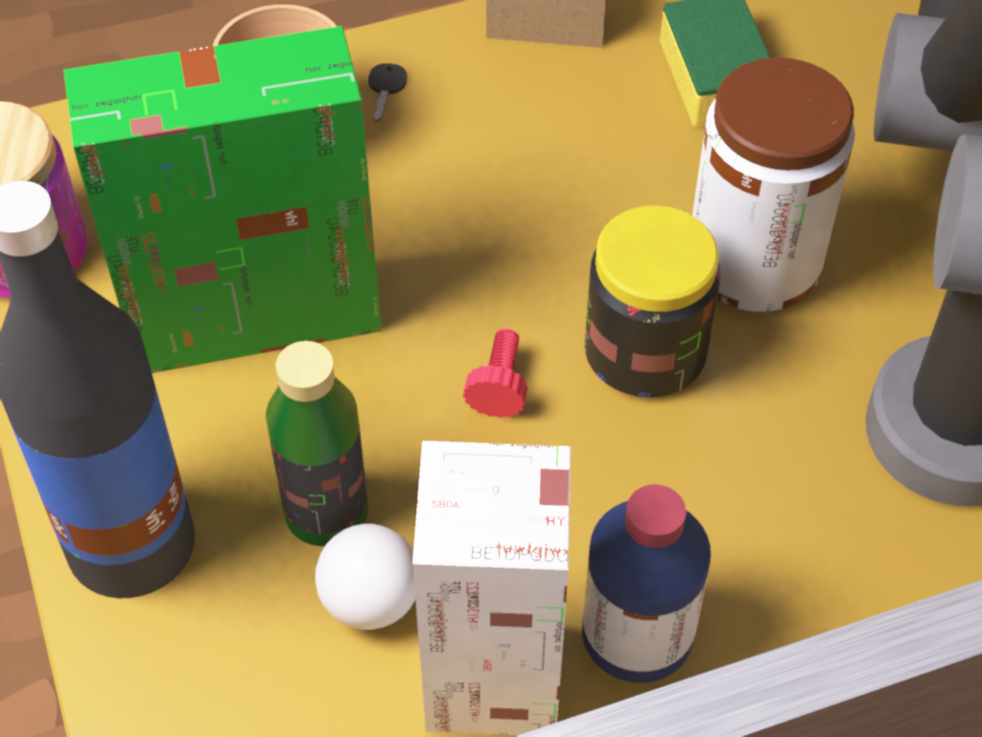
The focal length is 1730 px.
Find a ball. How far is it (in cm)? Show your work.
Location: (366, 577)
Edge pixels: (365, 524), (365, 629)
Apparent size = 629 − 524 = 105 px
Physical size ≈ 5.8 cm
Distance from the camera = focal length × physical size / apparent size = 1730 × 5.8 / 105 = 95.6 cm
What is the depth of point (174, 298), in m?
1.03
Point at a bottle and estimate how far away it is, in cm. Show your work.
Location: (315, 446)
Edge pixels: (271, 451), (360, 435)
Apparent size = √((360 − 271)² + (451 − 435)²) = 90 px
Physical size ≈ 4.9 cm
Distance from the camera = focal length × physical size / apparent size = 1730 × 4.9 / 90 = 94.2 cm
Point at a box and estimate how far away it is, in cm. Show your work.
Location: (491, 584)
Edge pixels: (414, 586), (565, 591)
Apparent size = √((565 − 414)² + (591 − 586)²) = 151 px
Physical size ≈ 7.1 cm
Distance from the camera = focal length × physical size / apparent size = 1730 × 7.1 / 151 = 81.3 cm
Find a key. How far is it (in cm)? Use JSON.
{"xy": [386, 83], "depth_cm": 123.2}
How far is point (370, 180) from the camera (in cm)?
118.4
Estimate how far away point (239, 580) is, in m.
1.00
